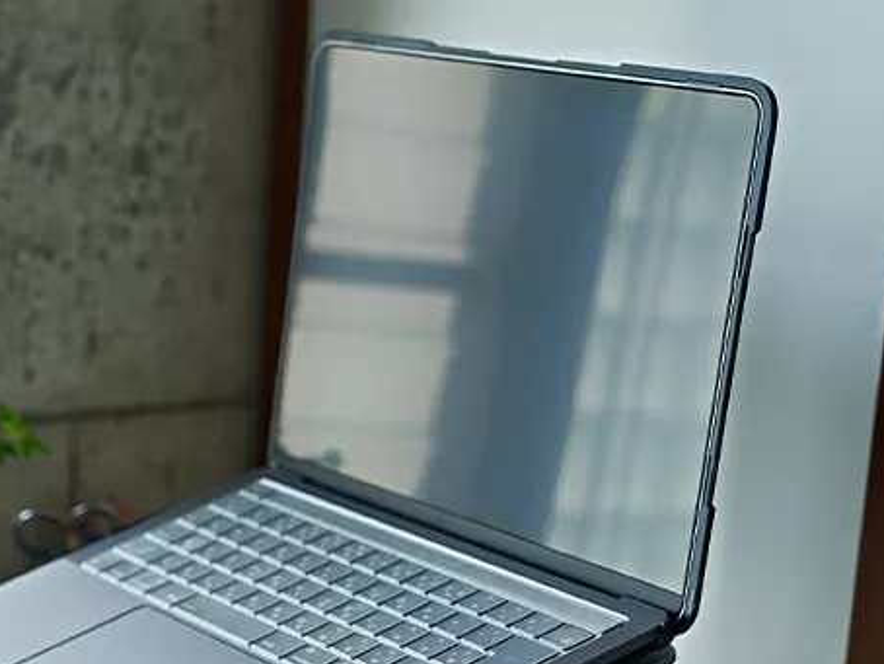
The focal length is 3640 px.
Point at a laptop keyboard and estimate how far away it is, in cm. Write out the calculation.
Location: (341, 606)
Endpoints: (88, 559), (587, 641)
Apparent span = √((587 - 88)² + (641 - 559)²) = 506 px
Real span ≈ 21.0 cm
Depth = focal length × real span / apparent span = 3640 × 21.0 / 506 = 151.1 cm
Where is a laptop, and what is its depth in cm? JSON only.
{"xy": [417, 456], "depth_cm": 156.3}
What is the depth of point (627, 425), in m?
1.455
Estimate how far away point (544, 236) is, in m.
1.489
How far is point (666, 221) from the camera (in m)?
1.431
